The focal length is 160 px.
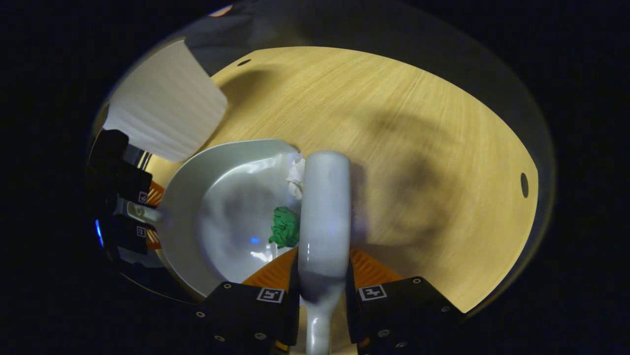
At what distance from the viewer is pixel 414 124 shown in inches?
5.73

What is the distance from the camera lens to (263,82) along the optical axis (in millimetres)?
235

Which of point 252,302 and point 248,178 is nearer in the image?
point 252,302

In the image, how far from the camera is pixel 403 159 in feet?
0.464

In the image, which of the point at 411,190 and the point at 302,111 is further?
the point at 302,111

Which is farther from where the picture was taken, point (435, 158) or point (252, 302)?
point (435, 158)

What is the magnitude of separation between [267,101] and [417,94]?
0.228m

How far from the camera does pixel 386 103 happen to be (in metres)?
0.162

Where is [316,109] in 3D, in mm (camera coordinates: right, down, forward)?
(8, -122, 185)

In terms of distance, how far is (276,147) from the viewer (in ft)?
0.548

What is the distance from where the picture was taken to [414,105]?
0.151m

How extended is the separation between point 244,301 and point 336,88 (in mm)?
273

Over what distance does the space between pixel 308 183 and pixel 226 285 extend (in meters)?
0.093

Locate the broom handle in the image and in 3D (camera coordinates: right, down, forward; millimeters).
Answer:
(322, 207), at (8, 10, 106)

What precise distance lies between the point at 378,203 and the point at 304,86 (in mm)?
221

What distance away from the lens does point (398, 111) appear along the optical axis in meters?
0.155

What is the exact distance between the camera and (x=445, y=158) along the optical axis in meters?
0.127

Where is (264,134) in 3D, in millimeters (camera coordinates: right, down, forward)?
(-61, -88, 196)
